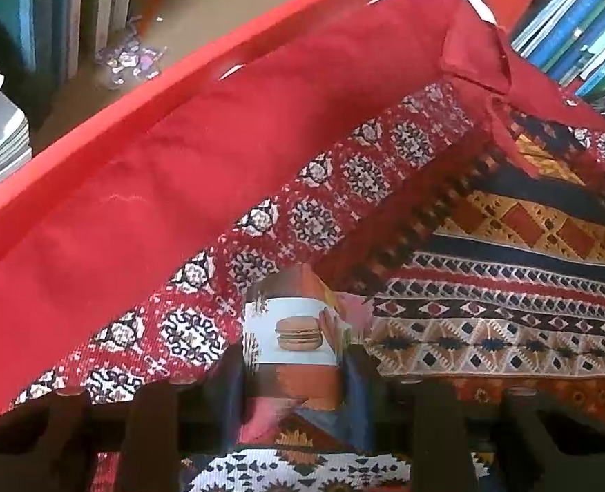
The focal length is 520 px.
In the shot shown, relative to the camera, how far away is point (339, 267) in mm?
243

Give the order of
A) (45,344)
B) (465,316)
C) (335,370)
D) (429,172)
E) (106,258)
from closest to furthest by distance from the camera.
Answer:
(335,370)
(45,344)
(106,258)
(465,316)
(429,172)

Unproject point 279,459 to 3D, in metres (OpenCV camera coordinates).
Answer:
(-0.009, 0.086, 0.195)

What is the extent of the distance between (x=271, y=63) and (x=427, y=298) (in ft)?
0.468

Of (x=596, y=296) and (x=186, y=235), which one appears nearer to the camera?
(x=186, y=235)

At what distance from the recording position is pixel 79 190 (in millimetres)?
198

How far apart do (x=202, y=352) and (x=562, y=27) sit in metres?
0.352

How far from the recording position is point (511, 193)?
11.84 inches

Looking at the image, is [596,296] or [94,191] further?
[596,296]

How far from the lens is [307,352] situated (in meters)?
0.134

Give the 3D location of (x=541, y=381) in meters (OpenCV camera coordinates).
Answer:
(0.126, 0.071, 0.244)

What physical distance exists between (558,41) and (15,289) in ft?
1.314

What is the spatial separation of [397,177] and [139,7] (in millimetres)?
203

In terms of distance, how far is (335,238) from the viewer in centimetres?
24.5

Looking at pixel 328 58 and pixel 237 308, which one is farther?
pixel 328 58

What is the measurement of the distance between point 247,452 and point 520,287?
0.568ft

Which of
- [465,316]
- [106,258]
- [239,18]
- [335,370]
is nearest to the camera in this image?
[335,370]

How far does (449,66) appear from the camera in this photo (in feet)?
1.015

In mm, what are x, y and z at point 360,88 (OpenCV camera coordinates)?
(31, -84, 268)

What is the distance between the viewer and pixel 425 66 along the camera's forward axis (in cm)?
30.0

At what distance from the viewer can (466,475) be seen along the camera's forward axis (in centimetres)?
6.7

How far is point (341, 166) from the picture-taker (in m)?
0.252

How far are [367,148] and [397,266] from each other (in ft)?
0.204
